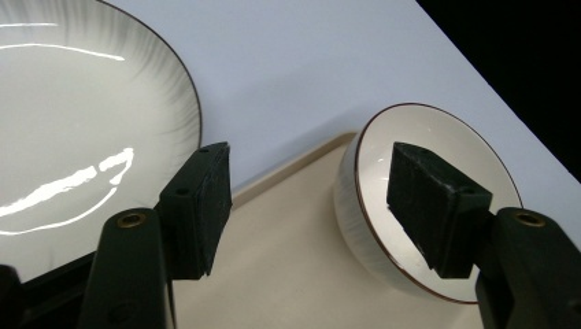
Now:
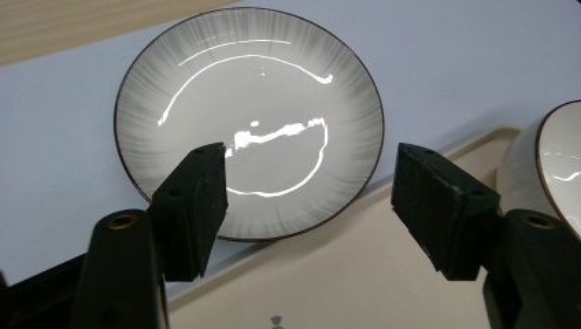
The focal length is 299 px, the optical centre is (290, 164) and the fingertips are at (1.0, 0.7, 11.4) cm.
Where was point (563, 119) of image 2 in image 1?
[387, 122]
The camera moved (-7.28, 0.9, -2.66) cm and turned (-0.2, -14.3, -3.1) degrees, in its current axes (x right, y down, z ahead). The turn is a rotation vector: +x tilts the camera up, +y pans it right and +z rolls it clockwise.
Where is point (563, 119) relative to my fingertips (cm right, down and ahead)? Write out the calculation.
Match in image 1: (387, 122)
Lens distortion: small
With the camera's turn undone = (387, 122) rotated by (0.2, 14.3, 3.1) degrees = (481, 124)
Shift in x = 481 - 563 = -82 px
Pixels from centre = 481 - 290 = 191 px
Depth = (focal length × move right - pixels from centre × move ahead) / shift = (299 × (-7.28) - 191 × (-2.66)) / (-82) = (-2176.72 - (-508.06)) / (-82) = -1668.66 / (-82) = 20.3 cm
Right of the camera ≈ 18.8 cm
Down from the camera ≈ -3.1 cm
Offset = (right, down, depth) - fingertips = (18.8, -3.1, 20.3) - (1.0, 0.7, 11.4) = (17.8, -3.8, 8.9) cm
Between the fingers? no
